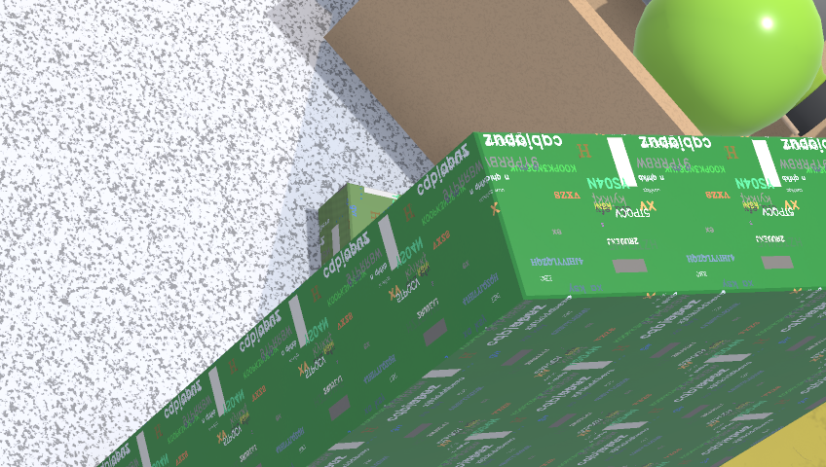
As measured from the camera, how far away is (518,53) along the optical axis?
38.86 inches

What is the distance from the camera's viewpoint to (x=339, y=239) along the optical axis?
98.2 centimetres

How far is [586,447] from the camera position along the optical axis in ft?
2.71

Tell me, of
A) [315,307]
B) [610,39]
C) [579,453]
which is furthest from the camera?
[610,39]

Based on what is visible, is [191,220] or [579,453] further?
[191,220]

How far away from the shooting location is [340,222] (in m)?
0.98

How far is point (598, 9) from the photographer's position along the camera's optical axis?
1141mm

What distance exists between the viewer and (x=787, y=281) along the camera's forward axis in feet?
2.38

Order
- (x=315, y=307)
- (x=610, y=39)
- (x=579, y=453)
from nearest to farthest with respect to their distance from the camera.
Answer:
(x=315, y=307)
(x=579, y=453)
(x=610, y=39)

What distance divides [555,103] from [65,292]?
0.21m

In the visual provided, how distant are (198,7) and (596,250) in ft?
1.23

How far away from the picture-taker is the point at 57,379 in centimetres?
90.4

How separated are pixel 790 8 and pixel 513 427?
288 millimetres

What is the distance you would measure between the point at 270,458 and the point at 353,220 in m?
0.21

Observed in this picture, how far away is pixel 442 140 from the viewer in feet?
3.40

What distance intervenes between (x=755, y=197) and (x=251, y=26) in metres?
0.35

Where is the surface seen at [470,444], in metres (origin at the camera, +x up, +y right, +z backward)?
(-0.068, 0.019, -0.787)

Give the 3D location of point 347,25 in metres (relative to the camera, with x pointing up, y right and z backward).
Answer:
(0.089, -0.028, -1.035)

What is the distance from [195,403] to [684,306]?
0.19 m

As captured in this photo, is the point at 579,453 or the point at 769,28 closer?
the point at 579,453

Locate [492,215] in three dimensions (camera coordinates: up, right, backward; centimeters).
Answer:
(0.5, 2.2, -67.9)

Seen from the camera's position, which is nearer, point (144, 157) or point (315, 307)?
point (315, 307)

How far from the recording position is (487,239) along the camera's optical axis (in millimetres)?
681
